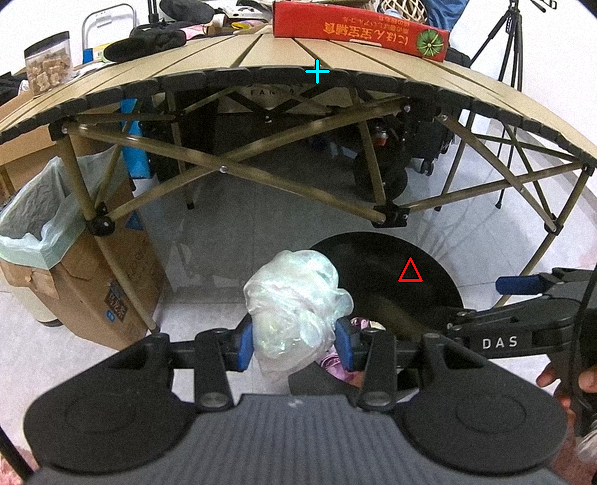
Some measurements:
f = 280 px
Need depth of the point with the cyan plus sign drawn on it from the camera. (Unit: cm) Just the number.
14.5

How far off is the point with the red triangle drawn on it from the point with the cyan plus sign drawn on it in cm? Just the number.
31.1

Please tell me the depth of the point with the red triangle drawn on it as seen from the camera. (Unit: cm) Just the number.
38.0

